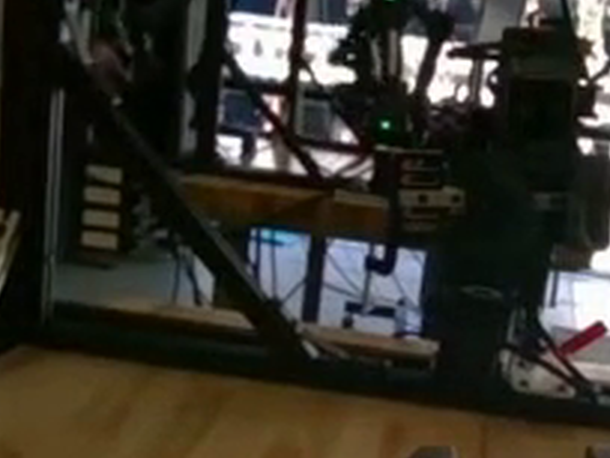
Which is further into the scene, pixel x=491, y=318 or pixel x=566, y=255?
pixel x=491, y=318
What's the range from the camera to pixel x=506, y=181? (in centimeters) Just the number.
58.1
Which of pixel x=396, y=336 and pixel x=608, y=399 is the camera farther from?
pixel x=396, y=336
